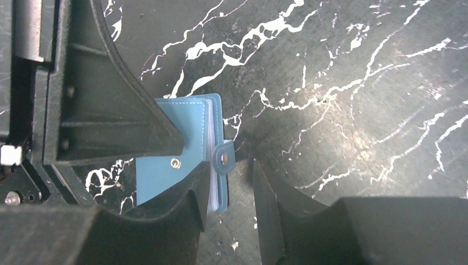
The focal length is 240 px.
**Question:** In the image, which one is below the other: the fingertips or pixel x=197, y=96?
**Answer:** In the image, the fingertips are below pixel x=197, y=96.

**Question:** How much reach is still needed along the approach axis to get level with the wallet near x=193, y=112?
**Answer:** About 47 millimeters along the axis.

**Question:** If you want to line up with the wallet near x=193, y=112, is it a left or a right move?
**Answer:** Pretty sure it's left.

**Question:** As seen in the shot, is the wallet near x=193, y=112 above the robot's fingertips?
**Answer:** Yes.

